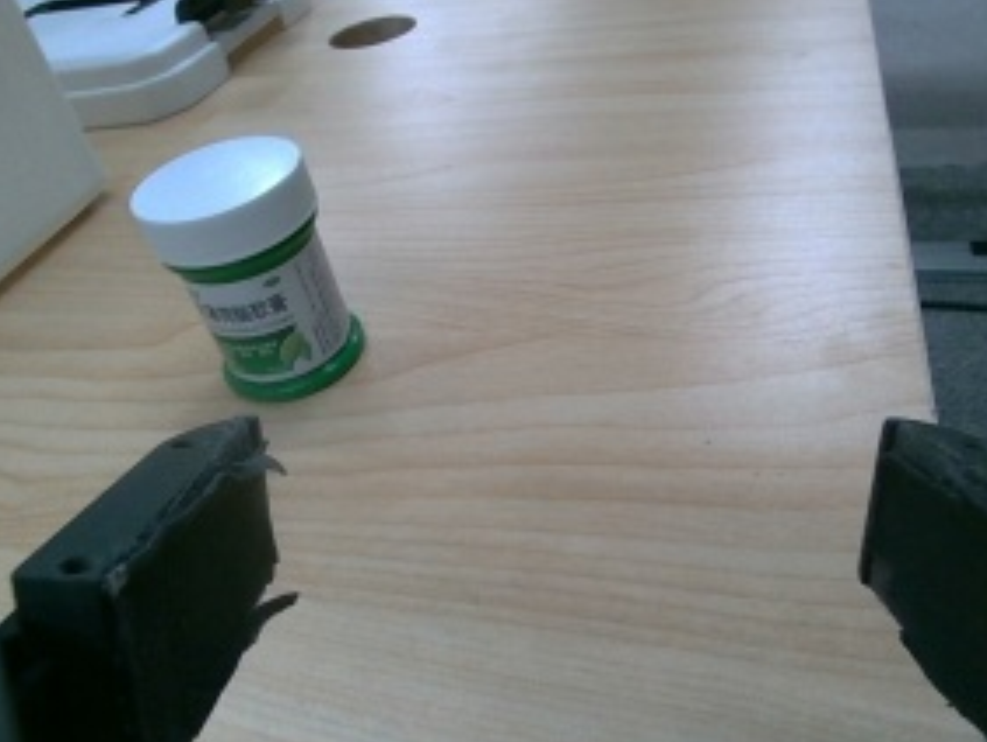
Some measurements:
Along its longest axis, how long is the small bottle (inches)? Roughly 2.5 inches.
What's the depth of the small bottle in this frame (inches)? Around 6.4 inches.
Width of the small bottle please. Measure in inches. It's about 1.3 inches across.
